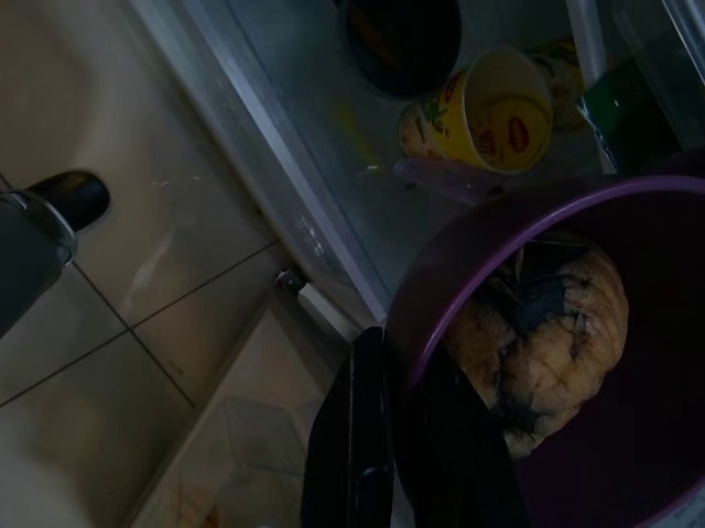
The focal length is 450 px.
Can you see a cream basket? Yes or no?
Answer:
no
